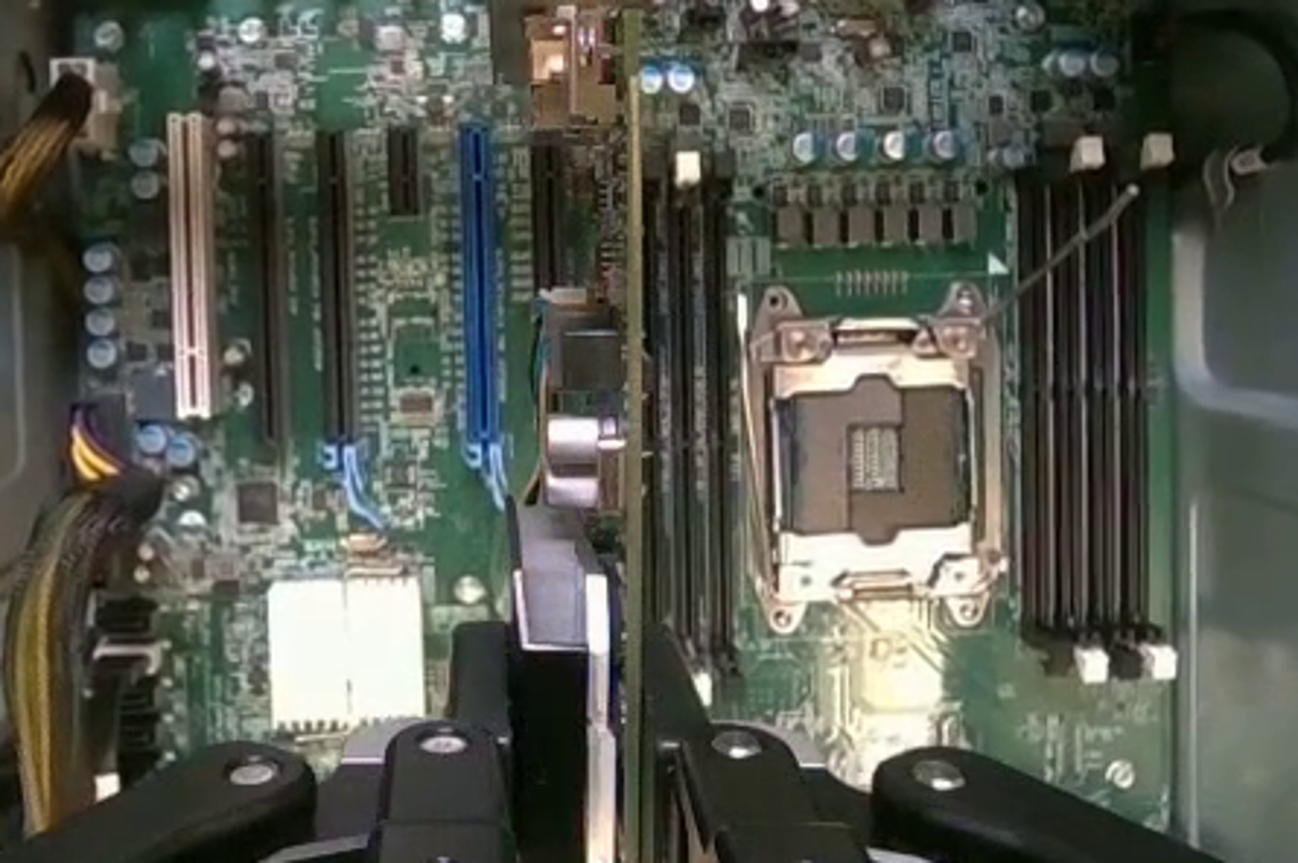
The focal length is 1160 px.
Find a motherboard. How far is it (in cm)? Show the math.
Pixel: (885, 179)
Opposite edges: (81, 384), (1166, 358)
Size in pixels = sqrt((1166 - 81)^2 + (384 - 358)^2) = 1085 px
True size: about 32.0 cm
Distance = focal length * true size / size in pixels = 1160 * 32.0 / 1085 = 34.2 cm
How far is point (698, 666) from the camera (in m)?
0.333
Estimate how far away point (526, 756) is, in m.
0.133
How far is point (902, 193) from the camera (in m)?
0.337
